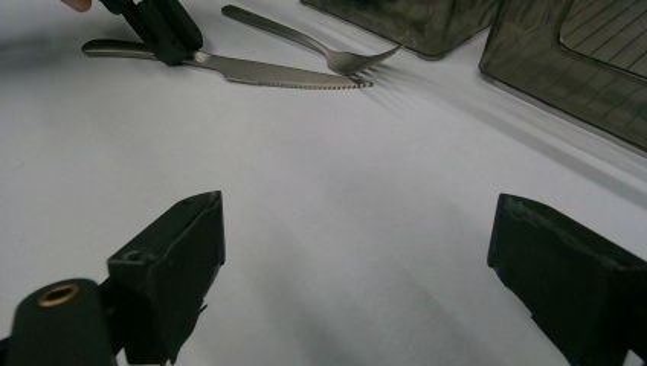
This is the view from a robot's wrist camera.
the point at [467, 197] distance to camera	14.9 centimetres
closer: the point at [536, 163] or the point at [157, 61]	the point at [536, 163]
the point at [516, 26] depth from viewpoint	16.7 centimetres
